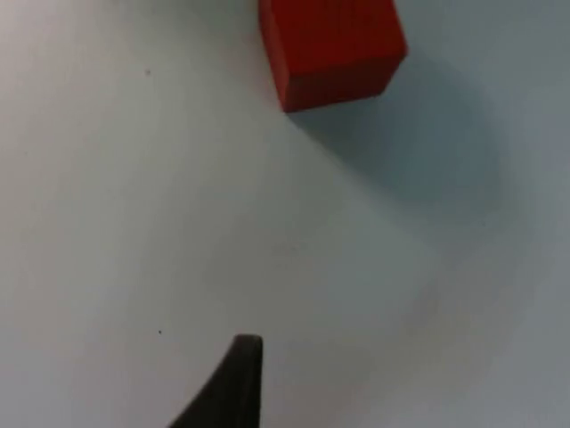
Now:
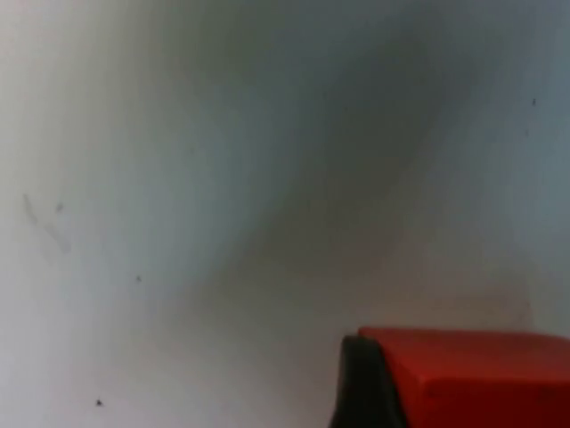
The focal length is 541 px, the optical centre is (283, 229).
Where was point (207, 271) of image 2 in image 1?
[186, 16]
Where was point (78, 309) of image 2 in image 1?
[129, 43]
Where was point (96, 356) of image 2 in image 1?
[142, 63]
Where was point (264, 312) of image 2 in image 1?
[218, 31]
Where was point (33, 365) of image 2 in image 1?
[113, 72]
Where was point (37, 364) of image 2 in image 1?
[115, 71]
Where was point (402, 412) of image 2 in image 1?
on the gripper
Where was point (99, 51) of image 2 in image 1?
out of view
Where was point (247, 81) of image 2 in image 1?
out of view
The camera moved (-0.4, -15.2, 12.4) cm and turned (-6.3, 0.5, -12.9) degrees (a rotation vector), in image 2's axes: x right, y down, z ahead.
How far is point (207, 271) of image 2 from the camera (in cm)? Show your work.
Same point in image 1: (186, 16)
Lens distortion: small
Corrected for the turn = (186, 16) rotated by (6.3, -0.5, 12.9) degrees = (236, -74)
Shift in y = -74 - 271 = -345 px
Pixels from centre = -74 - 229 = -303 px
Depth = (focal length · move down - pixels from centre · move ahead) / shift = (541 · (-15.2) - (-303) · 12.4) / (-345) = (-8223.2 - (-3757.2)) / (-345) = -4466 / (-345) = 12.9 cm
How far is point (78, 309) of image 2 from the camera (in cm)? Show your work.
Same point in image 1: (129, 43)
Lens distortion: small
Corrected for the turn = (129, 43) rotated by (6.3, -0.5, 12.9) degrees = (171, -59)
Shift in y = -59 - 309 = -368 px
Pixels from centre = -59 - 229 = -288 px
Depth = (focal length · move down - pixels from centre · move ahead) / shift = (541 · (-15.2) - (-288) · 12.4) / (-368) = (-8223.2 - (-3571.2)) / (-368) = -4652 / (-368) = 12.6 cm
